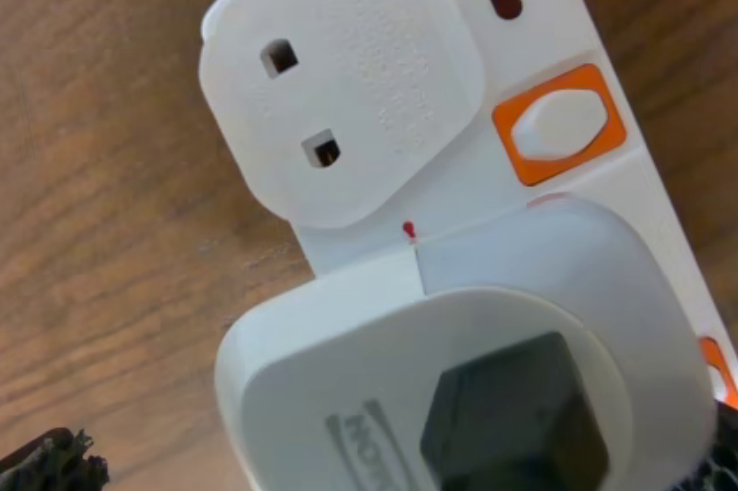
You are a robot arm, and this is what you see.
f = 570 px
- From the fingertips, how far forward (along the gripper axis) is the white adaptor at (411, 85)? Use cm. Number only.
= 3.1
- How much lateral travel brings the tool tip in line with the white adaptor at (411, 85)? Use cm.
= 1.0 right
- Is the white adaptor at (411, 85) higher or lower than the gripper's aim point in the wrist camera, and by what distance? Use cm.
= 5.6 up
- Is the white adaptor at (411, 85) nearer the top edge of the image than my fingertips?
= yes
